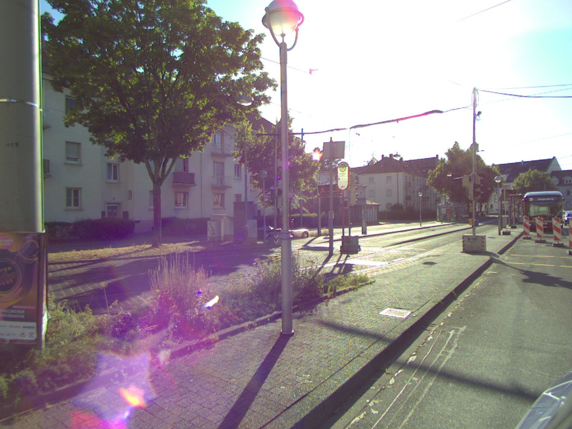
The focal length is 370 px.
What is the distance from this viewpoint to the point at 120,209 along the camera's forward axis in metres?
27.0

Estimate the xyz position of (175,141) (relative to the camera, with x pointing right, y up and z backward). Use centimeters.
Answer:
(-536, 341, -1770)

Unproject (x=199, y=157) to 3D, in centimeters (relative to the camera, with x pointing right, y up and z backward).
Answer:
(-775, 487, -3279)

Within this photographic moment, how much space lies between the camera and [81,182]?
2383cm

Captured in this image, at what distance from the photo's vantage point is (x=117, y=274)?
954 centimetres

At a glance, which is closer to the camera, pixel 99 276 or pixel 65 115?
pixel 99 276

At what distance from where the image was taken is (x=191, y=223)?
26.5m

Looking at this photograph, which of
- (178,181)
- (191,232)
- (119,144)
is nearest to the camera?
(119,144)

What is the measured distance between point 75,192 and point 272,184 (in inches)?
521

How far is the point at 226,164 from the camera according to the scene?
35798mm

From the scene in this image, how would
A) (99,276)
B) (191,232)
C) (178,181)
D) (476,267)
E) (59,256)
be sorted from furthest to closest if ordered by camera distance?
(178,181)
(191,232)
(59,256)
(476,267)
(99,276)

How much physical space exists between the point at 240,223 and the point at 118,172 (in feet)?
43.6

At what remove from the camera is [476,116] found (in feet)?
48.3

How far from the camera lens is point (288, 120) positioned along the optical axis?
4304 mm

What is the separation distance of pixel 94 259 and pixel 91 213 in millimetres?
14050

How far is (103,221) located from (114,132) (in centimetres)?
781

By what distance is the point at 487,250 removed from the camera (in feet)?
47.1

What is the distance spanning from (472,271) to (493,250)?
219 inches

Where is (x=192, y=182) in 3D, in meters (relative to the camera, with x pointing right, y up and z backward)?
(-7.96, 2.63, -31.30)

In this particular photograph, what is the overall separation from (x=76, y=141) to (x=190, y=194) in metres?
10.4

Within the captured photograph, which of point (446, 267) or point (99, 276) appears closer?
point (99, 276)

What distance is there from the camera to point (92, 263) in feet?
38.3

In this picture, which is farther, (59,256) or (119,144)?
(119,144)
